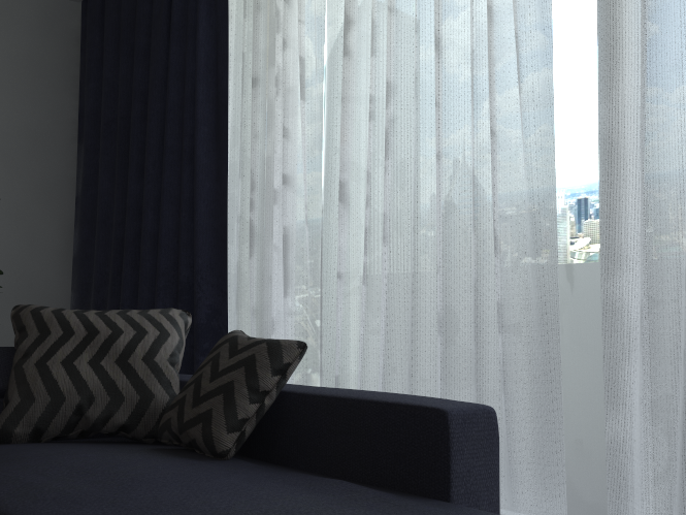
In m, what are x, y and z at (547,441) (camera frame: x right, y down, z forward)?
(0.59, 0.53, 2.65)

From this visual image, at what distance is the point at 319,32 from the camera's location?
3.59 meters

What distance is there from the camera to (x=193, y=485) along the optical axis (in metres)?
2.00

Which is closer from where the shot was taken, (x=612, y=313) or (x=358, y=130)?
(x=612, y=313)

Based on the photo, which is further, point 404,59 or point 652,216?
point 404,59

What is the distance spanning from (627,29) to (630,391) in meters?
0.97

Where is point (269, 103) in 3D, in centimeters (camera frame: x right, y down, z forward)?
(-31, -66, 388)

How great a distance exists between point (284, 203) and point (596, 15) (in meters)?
1.45

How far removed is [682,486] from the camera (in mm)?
2243

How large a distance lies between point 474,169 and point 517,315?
1.60 ft

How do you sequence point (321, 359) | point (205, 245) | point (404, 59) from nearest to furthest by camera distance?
point (404, 59), point (321, 359), point (205, 245)

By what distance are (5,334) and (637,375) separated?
3608 millimetres

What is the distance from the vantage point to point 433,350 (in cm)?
306

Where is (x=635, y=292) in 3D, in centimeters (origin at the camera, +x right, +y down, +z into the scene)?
(77, 9, 242)

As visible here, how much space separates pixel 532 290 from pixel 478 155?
474 millimetres

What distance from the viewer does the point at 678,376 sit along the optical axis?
231cm

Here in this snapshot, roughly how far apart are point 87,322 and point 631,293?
1.67 metres

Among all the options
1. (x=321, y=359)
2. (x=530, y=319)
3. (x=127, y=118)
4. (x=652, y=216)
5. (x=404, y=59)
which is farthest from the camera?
(x=127, y=118)

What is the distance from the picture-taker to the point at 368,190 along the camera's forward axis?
330 centimetres

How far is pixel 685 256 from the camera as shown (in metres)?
2.30

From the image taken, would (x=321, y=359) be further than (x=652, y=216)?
Yes

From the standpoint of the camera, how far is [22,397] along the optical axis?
9.08 ft

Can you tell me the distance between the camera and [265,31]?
389cm
